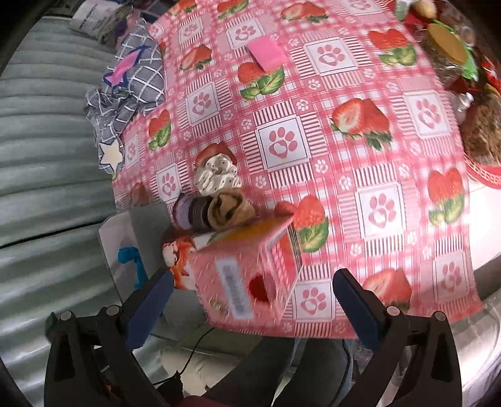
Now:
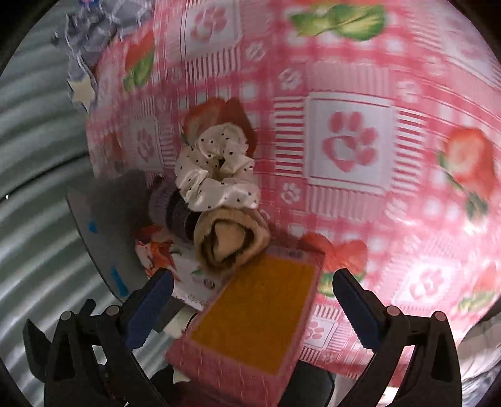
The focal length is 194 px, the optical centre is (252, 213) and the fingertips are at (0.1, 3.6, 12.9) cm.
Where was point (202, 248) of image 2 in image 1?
[213, 212]
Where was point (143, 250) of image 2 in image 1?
[169, 249]
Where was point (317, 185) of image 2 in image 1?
[272, 171]
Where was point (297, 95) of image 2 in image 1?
[251, 130]
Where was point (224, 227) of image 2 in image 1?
[224, 196]
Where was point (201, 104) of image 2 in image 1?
[204, 149]
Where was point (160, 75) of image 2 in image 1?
[176, 137]
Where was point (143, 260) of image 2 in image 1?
[169, 258]
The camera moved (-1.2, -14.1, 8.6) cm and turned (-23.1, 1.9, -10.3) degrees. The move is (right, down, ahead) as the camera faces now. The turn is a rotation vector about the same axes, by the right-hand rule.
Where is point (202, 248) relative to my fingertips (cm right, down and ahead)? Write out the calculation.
Match in image 1: (213, 212)
Lens distortion: small
Without the rotation = (213, 212) rotated by (23.1, -1.9, 10.3) degrees = (211, 120)
Shift in y = 120 - 248 = -128 px
Pixels from centre = 120 - 213 = -93 px
Depth = (focal length · move down - pixels from centre · move ahead) / shift = (194 · (-14.1) - (-93) · 8.6) / (-128) = (-2735.4 - (-799.8)) / (-128) = -1935.6 / (-128) = 15.1 cm
Right of the camera = (x - centre x) · depth / focal length = (202 - 252) · 15.1 / 194 = -3.9 cm
Down from the camera = (y - centre y) · depth / focal length = (248 - 213) · 15.1 / 194 = 2.7 cm
From the fingertips = (right, down, depth) - fingertips = (-3.9, 2.7, 15.1) - (0.1, 3.6, 12.9) = (-4.0, -0.9, 2.2) cm
Would the fingertips close on that exact spot? no
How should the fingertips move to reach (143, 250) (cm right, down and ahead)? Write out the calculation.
Match in image 1: (169, 249)
Lens distortion: large, but it has little effect on this depth
Without the rotation = (169, 249) rotated by (23.1, -1.9, 10.3) degrees = (161, 153)
Shift in y = 153 - 250 = -97 px
Pixels from centre = 153 - 213 = -60 px
Depth = (focal length · move down - pixels from centre · move ahead) / shift = (194 · (-14.1) - (-60) · 8.6) / (-97) = (-2735.4 - (-516)) / (-97) = -2219.4 / (-97) = 22.9 cm
Right of the camera ≈ -14.7 cm
Down from the camera ≈ 5.0 cm
From the fingertips = (right, down, depth) - fingertips = (-14.7, 5.0, 22.9) - (0.1, 3.6, 12.9) = (-14.8, 1.4, 10.0) cm
Would the fingertips close on that exact spot? no
